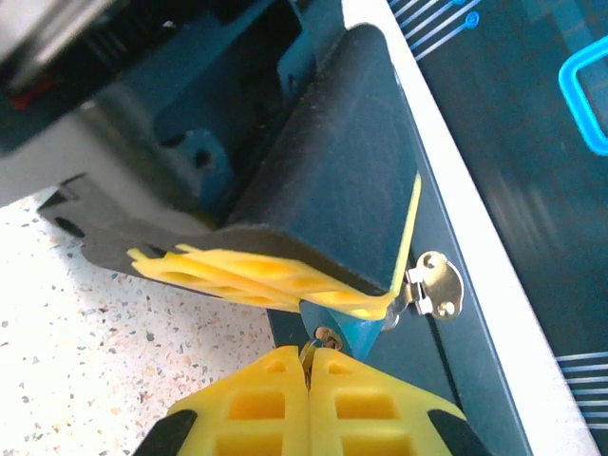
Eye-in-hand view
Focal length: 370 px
Depth estimate for the small key near (320,335), please.
(A) 20.2 centimetres
(B) 9.8 centimetres
(C) 4.8 centimetres

B

how far away is the spot at pixel (120,404) from the camera in this shot
(A) 14.6 centimetres
(B) 31.5 centimetres

A

What distance separates the spot at pixel (143,376) from the camera?
(A) 26.8 centimetres
(B) 15.6 centimetres

B

Please tell me the depth of the spot at pixel (484,270) as seen from the camera.
(A) 23.2 centimetres
(B) 46.5 centimetres
(C) 93.4 centimetres

B

From where this photo was taken, how far away is the spot at pixel (71,400)?
(A) 7.0 centimetres
(B) 13.6 centimetres

B

What is the true 3D distance from the spot at pixel (71,400) to the small key near (320,335)?
(A) 2.6 centimetres
(B) 1.3 centimetres
(C) 5.2 centimetres
(D) 10.4 centimetres

D

How far is the spot at pixel (564,55) to the spot at pixel (120,404)?
(A) 58.6 centimetres
(B) 101.2 centimetres

A

Range to the spot at pixel (108,254)?
(A) 7.2 centimetres
(B) 14.3 centimetres
(C) 28.1 centimetres
(D) 55.2 centimetres

A

